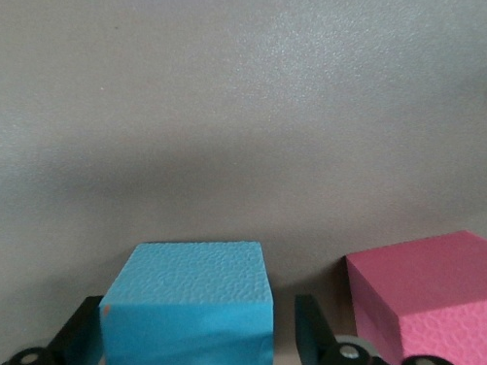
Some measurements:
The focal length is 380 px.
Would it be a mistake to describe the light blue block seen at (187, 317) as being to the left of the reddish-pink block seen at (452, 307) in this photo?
No.
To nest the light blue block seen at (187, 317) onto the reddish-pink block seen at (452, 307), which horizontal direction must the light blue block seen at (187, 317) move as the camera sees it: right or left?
Right.
